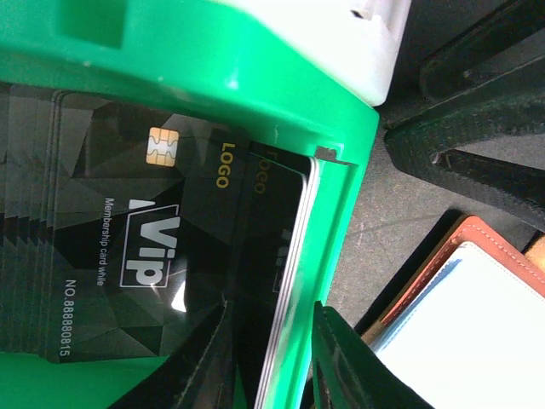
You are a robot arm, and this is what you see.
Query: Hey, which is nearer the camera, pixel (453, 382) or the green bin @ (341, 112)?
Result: green bin @ (341, 112)
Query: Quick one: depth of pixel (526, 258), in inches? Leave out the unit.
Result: 5.7
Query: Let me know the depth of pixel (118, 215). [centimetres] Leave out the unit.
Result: 10.1
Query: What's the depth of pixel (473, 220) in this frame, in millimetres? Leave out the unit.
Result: 135
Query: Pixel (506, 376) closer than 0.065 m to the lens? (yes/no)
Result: No
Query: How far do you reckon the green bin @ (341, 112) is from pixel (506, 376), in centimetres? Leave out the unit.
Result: 16.3
